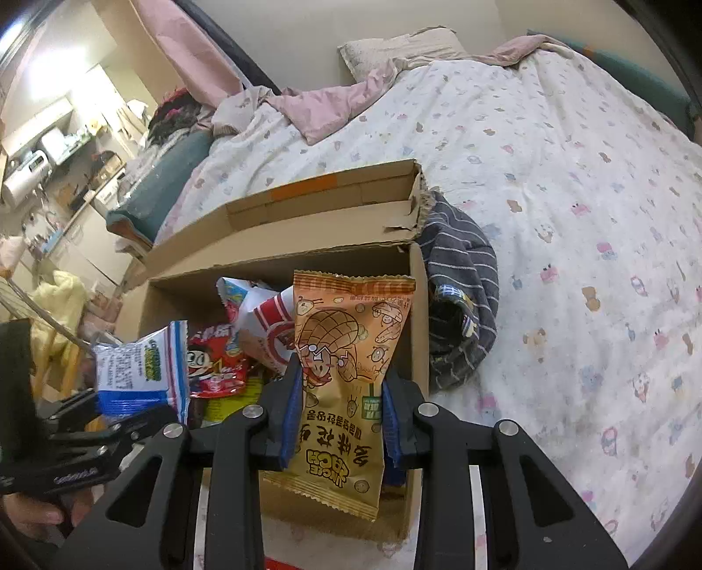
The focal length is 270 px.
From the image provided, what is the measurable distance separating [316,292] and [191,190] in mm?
508

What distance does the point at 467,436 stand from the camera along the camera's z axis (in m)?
0.068

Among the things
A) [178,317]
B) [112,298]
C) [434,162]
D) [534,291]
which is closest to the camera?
[534,291]

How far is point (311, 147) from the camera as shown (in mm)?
606

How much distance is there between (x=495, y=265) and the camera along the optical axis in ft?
0.752

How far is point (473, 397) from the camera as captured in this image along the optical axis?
20.4cm

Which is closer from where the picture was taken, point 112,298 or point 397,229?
point 397,229

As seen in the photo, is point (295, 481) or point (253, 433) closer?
point (253, 433)

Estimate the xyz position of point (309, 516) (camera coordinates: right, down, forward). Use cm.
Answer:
(-2.1, 14.9, 13.3)

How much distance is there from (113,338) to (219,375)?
1.855 metres

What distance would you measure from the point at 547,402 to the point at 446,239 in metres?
0.178

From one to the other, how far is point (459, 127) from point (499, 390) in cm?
46.1

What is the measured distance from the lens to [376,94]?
60.1cm

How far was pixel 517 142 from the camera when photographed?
1.089ft

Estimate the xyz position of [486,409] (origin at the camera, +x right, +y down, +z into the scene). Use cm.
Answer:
(12.5, 10.1, 19.2)

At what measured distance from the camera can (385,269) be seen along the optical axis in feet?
0.589

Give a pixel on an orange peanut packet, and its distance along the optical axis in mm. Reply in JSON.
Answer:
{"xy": [342, 386], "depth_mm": 103}

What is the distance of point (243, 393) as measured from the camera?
0.230 meters
